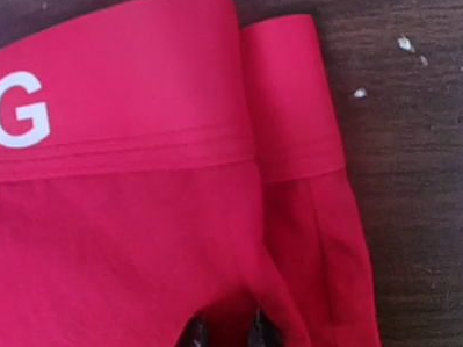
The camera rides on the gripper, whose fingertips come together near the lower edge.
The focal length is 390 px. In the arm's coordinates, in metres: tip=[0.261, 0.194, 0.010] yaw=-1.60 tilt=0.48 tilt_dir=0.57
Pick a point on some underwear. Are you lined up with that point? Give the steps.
Underwear: pixel (105, 180)
Where the gripper would land: (228, 334)
Gap right in the image ≈ -0.026 m
Gap up in the image ≈ 0.042 m
Image right, in the arm's axes = (cos(yaw), sin(yaw)) = (cos(-1.60), sin(-1.60)) = (-0.029, -1.000)
Image up, in the arm's axes = (-sin(yaw), cos(yaw)) = (1.000, -0.029)
Move = gap right × image right + gap up × image up = -0.026 × (-0.029, -1.000) + 0.042 × (1.000, -0.029) = (0.043, 0.025) m
Goal = tip + move = (0.261, 0.194) + (0.043, 0.025) = (0.304, 0.219) m
Length of the move = √(0.043² + 0.025²) = 0.050 m
Lined up (within 0.02 m)? 0.050 ≥ 0.02, so no
